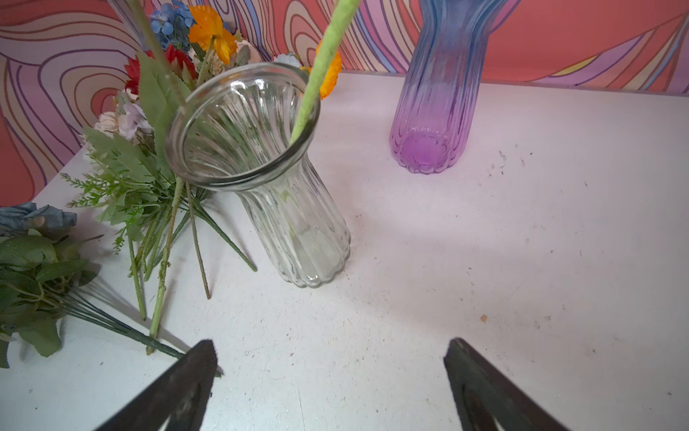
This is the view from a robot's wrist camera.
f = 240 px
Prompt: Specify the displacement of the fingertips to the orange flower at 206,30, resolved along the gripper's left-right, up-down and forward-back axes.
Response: 0.157 meters to the left, 0.147 meters up and 0.324 meters forward.

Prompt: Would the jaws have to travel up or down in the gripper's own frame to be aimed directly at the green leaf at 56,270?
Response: Down.

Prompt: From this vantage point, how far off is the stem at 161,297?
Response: 0.317 meters.

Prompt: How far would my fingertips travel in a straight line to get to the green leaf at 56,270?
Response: 0.413 meters.

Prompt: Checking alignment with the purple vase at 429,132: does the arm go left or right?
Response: Right.

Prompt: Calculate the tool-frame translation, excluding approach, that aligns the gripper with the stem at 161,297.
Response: 0.219 meters to the left and 0.146 meters down.

